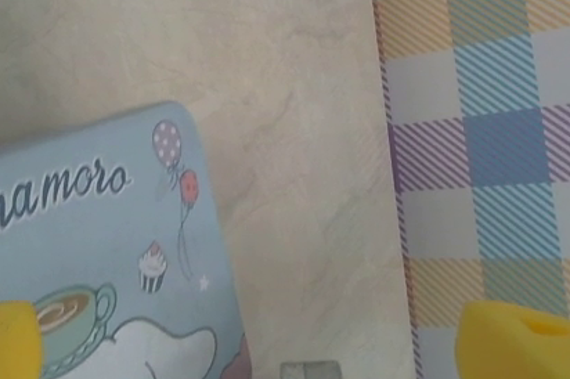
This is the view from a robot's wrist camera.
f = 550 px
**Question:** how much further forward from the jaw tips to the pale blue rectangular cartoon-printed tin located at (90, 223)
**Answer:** 67 mm

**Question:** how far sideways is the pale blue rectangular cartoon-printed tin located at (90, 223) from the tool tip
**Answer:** left: 47 mm

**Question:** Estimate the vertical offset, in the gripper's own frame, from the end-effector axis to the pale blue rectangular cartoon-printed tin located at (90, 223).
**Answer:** down: 26 mm

